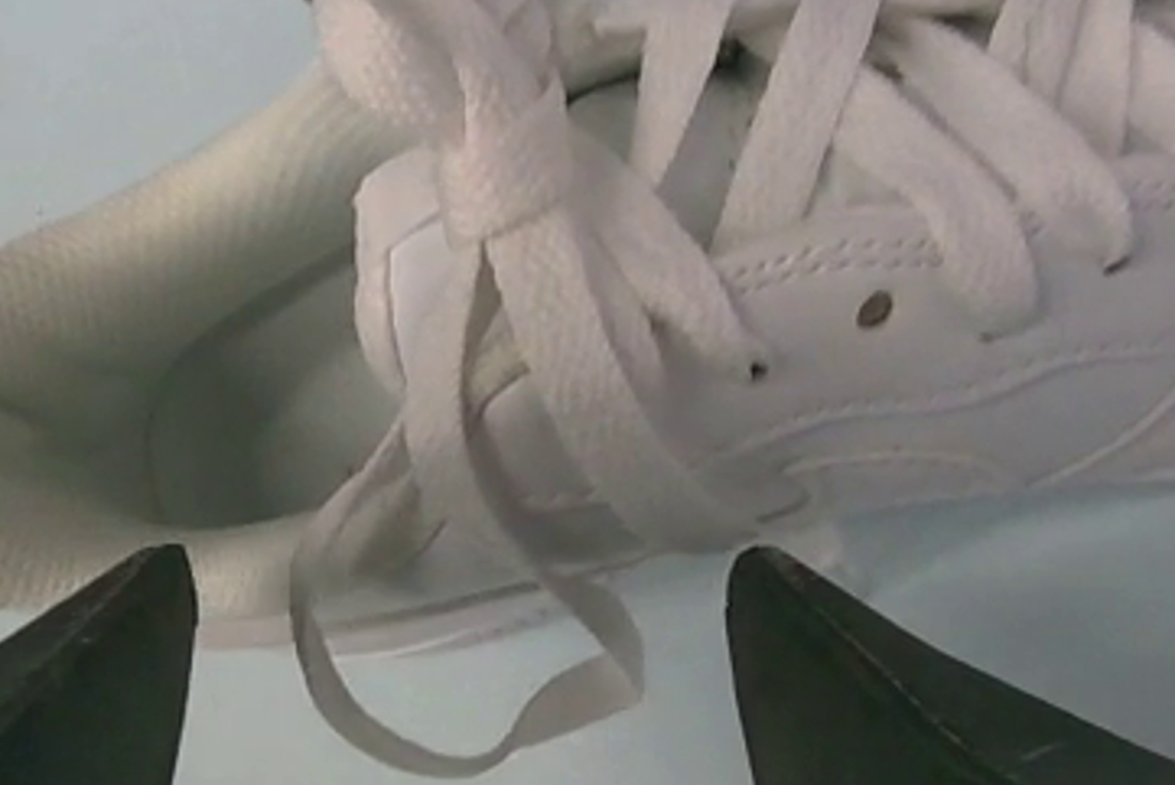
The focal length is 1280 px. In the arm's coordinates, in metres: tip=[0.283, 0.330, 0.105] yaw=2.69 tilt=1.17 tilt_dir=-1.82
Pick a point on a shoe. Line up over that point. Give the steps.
Shoe: pixel (629, 249)
Spot straight below the gripper: (456, 571)
Gap right in the picture ≈ 0.030 m
Gap up in the picture ≈ 0.028 m
Picture right, in the arm's axes = (cos(yaw), sin(yaw)) = (cos(2.69), sin(2.69)) = (-0.900, 0.436)
Picture up, in the arm's axes = (-sin(yaw), cos(yaw)) = (-0.436, -0.900)
Move = gap right · picture right + gap up · picture up = 0.030 · (-0.900, 0.436) + 0.028 · (-0.436, -0.900) = (-0.039, -0.012) m
Target = tip + move = (0.283, 0.330) + (-0.039, -0.012) = (0.244, 0.318) m
Length of the move = √((-0.039)² + (-0.012)²) = 0.041 m
Lined up before the move (within 0.02 m)? 0.041 ≥ 0.02, so no
